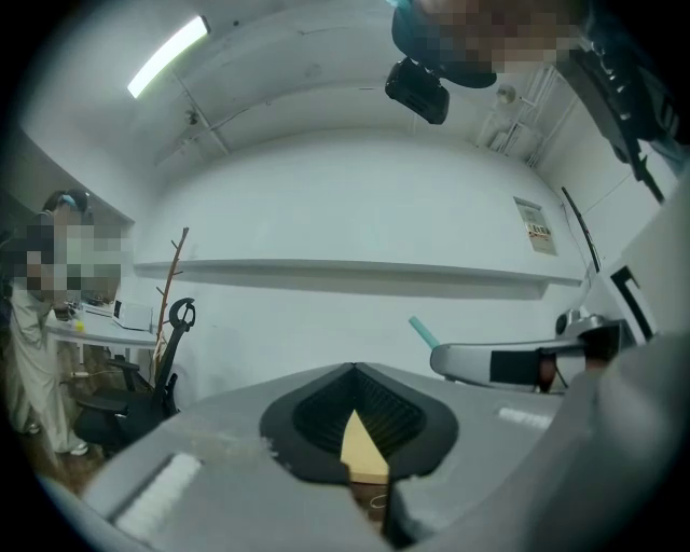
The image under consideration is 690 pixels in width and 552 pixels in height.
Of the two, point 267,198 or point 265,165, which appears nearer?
point 267,198

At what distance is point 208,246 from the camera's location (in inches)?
42.33

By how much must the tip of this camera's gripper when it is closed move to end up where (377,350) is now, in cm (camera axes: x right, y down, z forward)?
(17.0, 37.1, 76.7)

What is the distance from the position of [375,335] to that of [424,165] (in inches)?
53.98

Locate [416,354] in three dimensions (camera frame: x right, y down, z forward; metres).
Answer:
(0.403, 0.447, 0.847)

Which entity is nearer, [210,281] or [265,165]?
[210,281]

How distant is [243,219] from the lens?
1.113m

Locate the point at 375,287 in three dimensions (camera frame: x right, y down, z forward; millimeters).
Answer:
(180, 64, 1001)

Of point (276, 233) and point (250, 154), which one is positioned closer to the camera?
point (276, 233)

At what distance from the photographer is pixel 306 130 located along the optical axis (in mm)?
1472

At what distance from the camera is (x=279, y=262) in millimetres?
1018

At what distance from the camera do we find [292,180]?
1193 mm

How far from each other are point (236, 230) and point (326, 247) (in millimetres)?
760

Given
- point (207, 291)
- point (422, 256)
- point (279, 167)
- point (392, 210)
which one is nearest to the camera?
point (422, 256)

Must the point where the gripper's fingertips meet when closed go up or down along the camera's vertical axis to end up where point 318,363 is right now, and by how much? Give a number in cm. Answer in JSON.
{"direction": "down", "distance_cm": 45.6}

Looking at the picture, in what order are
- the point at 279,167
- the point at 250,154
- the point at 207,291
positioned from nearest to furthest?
the point at 207,291 → the point at 279,167 → the point at 250,154

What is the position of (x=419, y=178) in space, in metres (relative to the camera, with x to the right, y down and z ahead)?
(0.557, -0.753, 1.069)

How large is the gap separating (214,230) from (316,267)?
98.5cm

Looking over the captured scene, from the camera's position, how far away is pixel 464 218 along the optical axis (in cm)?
92.3

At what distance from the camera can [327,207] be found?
41.24 inches

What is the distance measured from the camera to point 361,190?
1.072 m

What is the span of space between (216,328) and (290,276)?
72.4cm

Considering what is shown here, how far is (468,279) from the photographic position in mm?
954

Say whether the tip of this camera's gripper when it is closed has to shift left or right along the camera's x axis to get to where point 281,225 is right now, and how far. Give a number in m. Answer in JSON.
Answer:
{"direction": "left", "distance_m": 0.450}

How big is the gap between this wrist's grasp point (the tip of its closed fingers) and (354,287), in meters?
0.905

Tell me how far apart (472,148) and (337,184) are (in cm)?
157.1

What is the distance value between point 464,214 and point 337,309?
3.501ft
